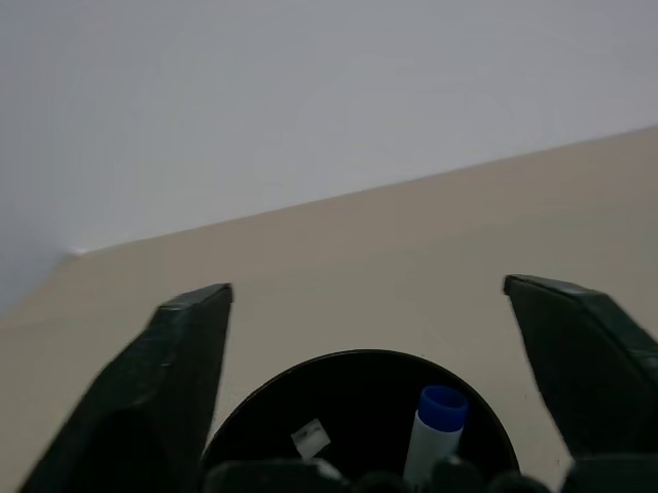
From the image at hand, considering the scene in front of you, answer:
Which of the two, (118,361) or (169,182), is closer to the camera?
(118,361)

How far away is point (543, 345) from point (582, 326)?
0.052 feet

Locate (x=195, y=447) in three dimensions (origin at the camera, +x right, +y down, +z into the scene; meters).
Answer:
(-0.024, 0.036, 0.072)

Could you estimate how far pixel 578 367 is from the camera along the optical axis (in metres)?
0.074

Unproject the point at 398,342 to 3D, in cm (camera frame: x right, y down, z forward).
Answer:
(4.7, 6.5, 28.0)

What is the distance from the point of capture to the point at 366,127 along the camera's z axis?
22.14 inches

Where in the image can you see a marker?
(440,416)

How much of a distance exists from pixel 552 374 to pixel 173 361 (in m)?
0.074

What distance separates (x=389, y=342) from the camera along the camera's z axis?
0.930 feet

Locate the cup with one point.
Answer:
(361, 410)

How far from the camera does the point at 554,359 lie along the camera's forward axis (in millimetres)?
82

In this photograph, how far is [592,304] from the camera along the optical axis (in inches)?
2.87

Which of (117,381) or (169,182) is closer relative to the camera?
(117,381)

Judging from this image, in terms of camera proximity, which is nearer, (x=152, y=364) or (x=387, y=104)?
(x=152, y=364)

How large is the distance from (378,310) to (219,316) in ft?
0.803

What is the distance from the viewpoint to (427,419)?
6.43 inches

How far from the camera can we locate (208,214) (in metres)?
0.623

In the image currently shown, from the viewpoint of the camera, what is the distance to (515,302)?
9.9 cm

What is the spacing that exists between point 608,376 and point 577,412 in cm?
1.3
